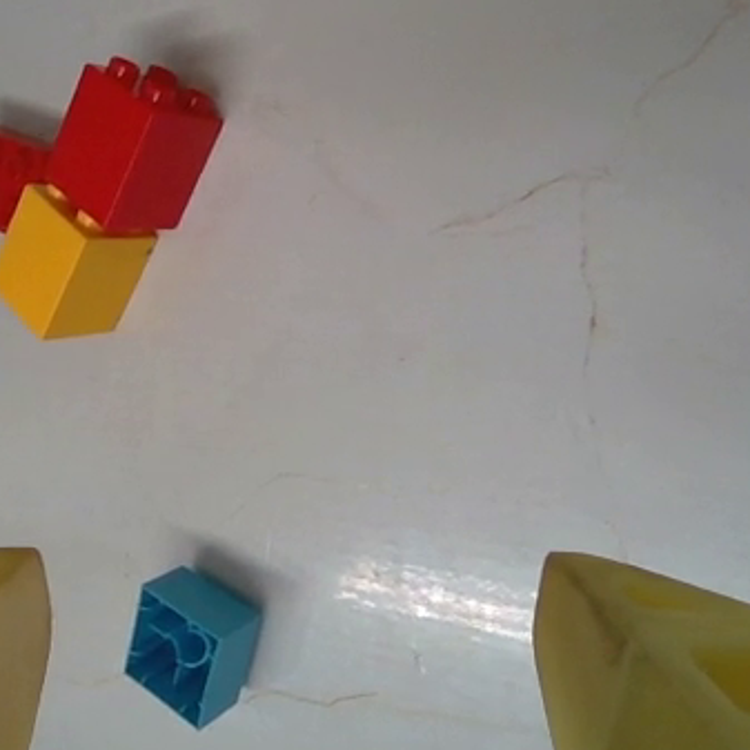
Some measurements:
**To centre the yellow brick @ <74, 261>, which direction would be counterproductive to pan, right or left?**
right

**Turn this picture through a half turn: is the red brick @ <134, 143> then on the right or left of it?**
right

